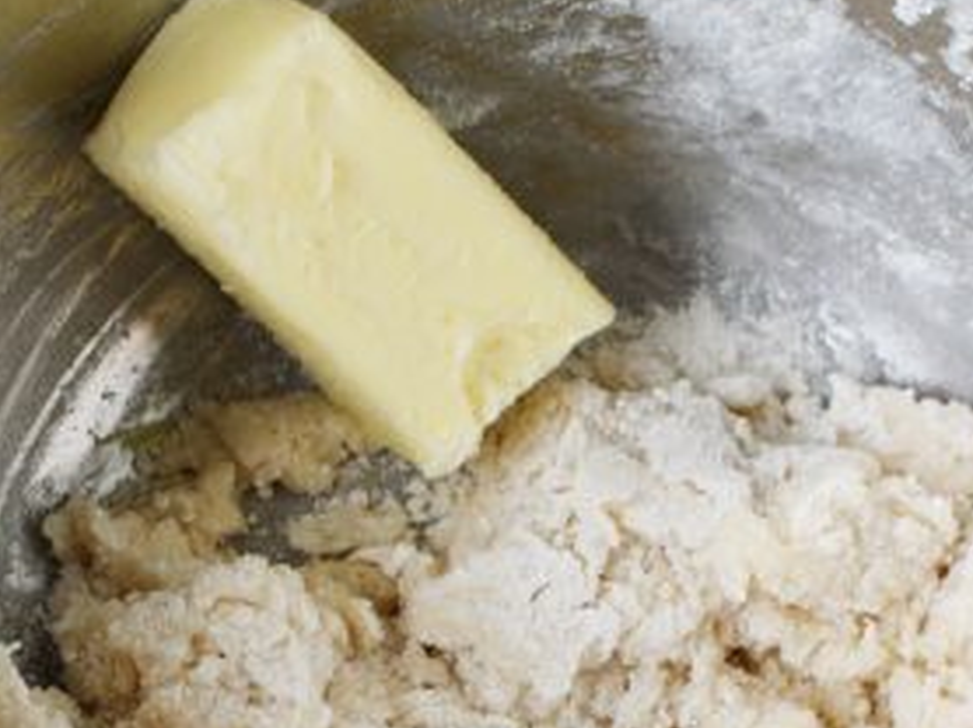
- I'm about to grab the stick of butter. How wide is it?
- around 4.2 cm
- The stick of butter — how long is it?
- around 8.2 cm
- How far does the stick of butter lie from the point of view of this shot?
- around 54.7 cm
